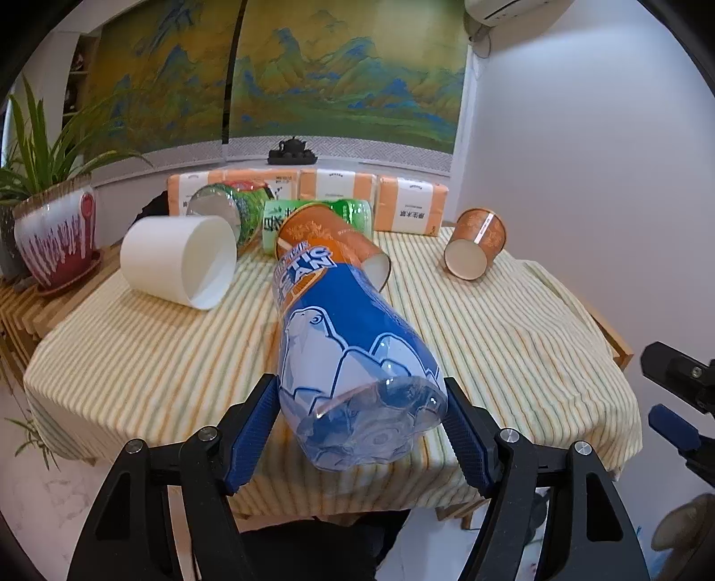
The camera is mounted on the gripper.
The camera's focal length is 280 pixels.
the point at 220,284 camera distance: 21.8 cm
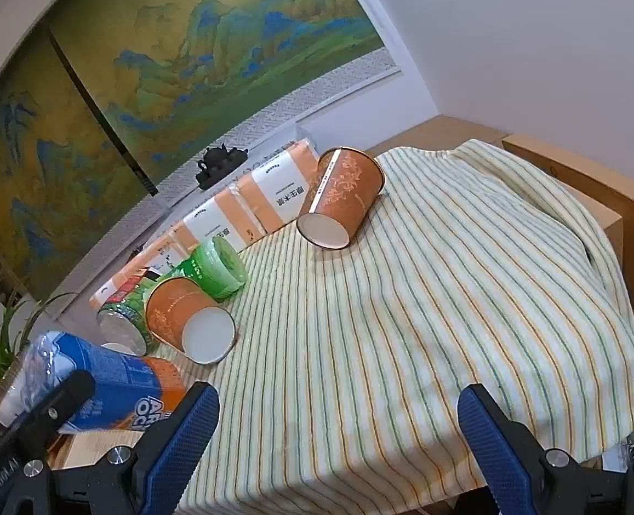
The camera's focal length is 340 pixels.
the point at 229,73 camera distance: 152.2 cm
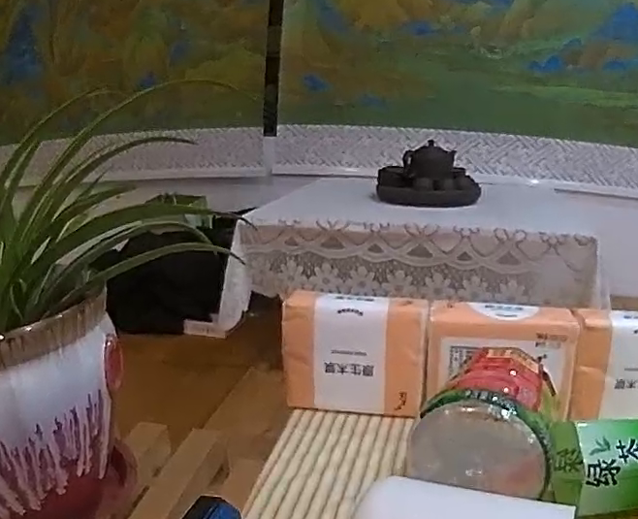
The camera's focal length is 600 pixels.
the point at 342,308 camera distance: 44.7 cm
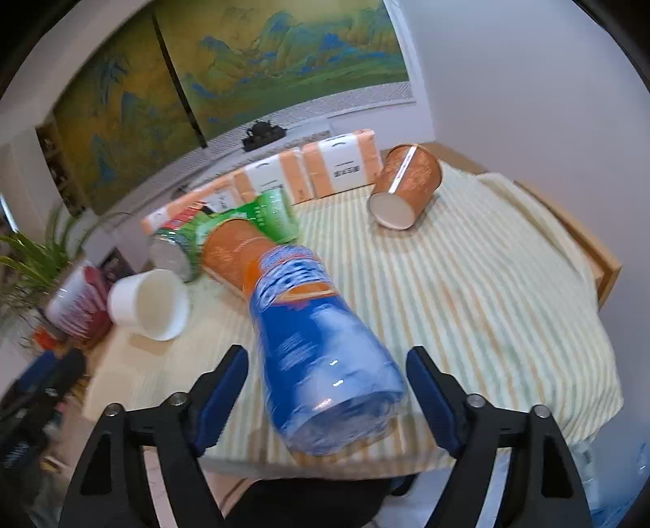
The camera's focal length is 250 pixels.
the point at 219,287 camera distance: 27.9 cm
